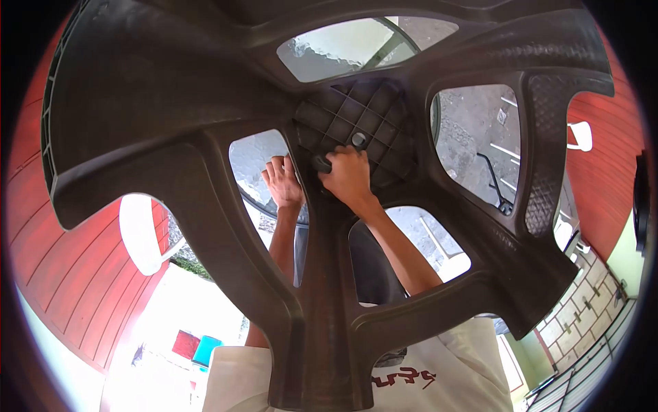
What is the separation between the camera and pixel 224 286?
15.3cm

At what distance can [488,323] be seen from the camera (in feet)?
0.833

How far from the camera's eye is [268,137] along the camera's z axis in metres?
0.457

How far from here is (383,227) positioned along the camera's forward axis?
1.218 feet

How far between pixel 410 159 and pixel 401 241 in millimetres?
228

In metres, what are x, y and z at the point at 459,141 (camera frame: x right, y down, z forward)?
(0.897, -0.431, 1.214)

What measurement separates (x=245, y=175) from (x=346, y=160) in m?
0.266

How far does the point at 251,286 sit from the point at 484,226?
35.5 cm

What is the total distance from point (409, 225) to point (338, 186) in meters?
1.231

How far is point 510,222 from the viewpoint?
23.4 centimetres

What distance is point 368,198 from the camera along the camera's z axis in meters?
0.387

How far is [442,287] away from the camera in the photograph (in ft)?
0.867

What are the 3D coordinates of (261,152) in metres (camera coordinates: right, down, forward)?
(-0.160, -0.121, 0.468)

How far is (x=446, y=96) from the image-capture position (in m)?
1.075

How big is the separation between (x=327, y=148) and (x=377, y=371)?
0.455 metres

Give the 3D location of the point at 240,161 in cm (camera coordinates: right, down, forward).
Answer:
(-22.2, -10.5, 48.0)

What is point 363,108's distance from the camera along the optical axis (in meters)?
0.440
